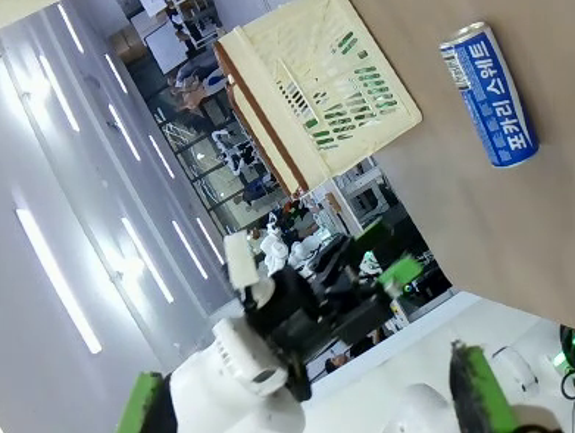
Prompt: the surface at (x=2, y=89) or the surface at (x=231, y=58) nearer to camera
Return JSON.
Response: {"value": "surface at (x=231, y=58)"}

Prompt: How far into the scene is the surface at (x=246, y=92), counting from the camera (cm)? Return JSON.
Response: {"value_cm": 71.5}

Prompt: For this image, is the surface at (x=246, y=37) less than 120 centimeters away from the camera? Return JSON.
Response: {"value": true}

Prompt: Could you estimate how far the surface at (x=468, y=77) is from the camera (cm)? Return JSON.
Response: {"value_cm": 45.1}

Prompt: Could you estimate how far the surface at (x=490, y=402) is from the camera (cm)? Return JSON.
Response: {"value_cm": 10.6}

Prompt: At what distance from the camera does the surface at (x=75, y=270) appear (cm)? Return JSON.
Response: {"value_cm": 377.8}

